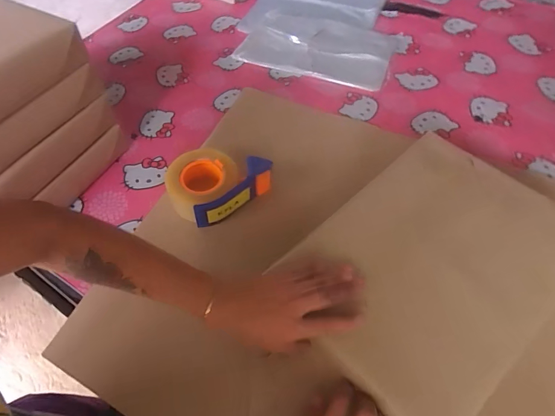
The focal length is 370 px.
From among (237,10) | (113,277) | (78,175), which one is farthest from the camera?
(237,10)

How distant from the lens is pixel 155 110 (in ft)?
2.492

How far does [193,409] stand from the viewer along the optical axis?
0.454 metres

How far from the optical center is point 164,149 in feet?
2.289

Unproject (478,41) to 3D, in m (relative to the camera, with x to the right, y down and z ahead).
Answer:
(0.478, -0.410, 0.966)

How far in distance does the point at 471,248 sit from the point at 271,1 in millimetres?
830

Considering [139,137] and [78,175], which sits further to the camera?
[139,137]

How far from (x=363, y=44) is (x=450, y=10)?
316mm

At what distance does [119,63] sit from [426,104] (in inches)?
27.92

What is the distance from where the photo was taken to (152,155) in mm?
688

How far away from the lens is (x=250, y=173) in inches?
23.53

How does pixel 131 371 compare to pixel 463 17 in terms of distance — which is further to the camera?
pixel 463 17

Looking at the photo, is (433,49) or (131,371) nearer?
(131,371)

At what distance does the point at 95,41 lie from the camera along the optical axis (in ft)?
2.962

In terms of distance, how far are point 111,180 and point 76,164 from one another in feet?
0.237

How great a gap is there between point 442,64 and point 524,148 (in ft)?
0.886

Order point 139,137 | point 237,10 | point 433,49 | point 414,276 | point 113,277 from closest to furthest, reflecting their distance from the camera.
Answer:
1. point 113,277
2. point 414,276
3. point 139,137
4. point 433,49
5. point 237,10

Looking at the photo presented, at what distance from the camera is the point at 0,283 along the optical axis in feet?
4.502

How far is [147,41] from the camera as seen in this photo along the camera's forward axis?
2.986 feet

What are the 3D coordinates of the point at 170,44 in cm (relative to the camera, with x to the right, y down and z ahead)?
(-28.3, -43.0, 92.0)

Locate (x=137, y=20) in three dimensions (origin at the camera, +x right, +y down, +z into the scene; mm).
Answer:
(-388, -520, 949)

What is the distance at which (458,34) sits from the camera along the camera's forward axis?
97.5cm

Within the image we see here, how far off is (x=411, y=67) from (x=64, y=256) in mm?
827
